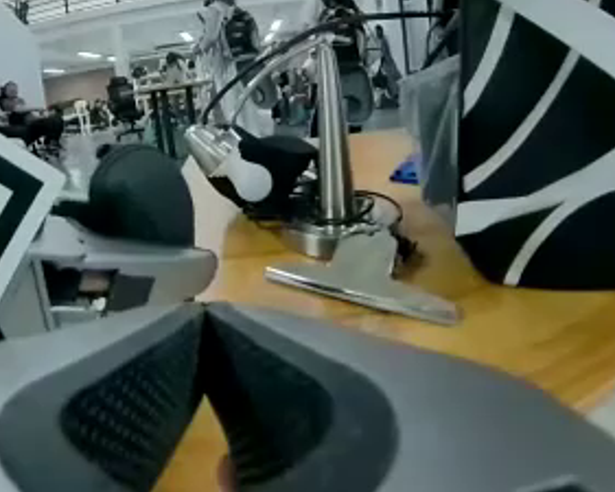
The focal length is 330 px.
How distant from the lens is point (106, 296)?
0.464 ft

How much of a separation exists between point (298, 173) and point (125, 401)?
0.44 metres

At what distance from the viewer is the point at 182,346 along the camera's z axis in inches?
3.81

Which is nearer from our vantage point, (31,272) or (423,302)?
(31,272)

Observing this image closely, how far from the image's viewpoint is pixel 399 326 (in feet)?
0.95

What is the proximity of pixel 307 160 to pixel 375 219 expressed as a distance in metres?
0.14

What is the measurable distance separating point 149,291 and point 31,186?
0.09 m

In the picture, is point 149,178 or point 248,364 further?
point 149,178

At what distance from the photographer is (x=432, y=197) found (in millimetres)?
349

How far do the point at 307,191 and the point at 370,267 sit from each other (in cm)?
17.0

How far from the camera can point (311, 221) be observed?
0.42 m

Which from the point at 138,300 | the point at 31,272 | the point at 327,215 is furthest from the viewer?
the point at 327,215

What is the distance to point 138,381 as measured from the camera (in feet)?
0.25

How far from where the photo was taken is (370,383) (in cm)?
7.2

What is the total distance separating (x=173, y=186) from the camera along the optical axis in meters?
0.18

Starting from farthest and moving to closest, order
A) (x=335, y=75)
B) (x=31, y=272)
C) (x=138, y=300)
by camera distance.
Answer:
1. (x=335, y=75)
2. (x=138, y=300)
3. (x=31, y=272)

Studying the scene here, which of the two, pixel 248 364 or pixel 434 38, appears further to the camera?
pixel 434 38

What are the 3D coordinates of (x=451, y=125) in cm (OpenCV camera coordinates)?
(12.7, -9.4, 27.4)

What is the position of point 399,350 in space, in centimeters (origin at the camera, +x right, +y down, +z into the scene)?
(2.2, 2.6, 8.6)

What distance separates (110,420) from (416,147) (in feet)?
1.10

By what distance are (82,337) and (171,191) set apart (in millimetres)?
126

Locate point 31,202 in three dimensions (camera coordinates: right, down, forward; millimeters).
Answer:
(-91, -9, 86)

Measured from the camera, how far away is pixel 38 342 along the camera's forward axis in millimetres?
65
